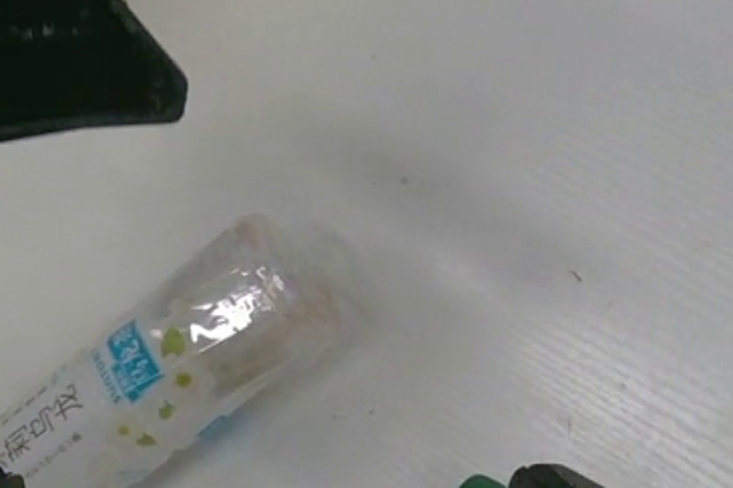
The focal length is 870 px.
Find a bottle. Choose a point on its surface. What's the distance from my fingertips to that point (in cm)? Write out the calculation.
Where the fingertips would meet: at (259, 478), depth ≈ 14.9 cm
Bottle: at (241, 320), depth ≈ 35.4 cm
Forward = object depth - fingertip depth = 35.4 - 14.9 = 20.5 cm
Right of the fingertips ≈ -1.1 cm
Down from the fingertips ≈ -3.9 cm
Total distance = sqrt(forward^2 + right^2 + down^2) = sqrt(20.5^2 + (-1.1)^2 + (-3.9)^2) = 20.9 cm
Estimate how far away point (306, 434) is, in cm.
38.9
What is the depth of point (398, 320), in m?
0.382
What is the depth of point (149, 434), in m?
0.371
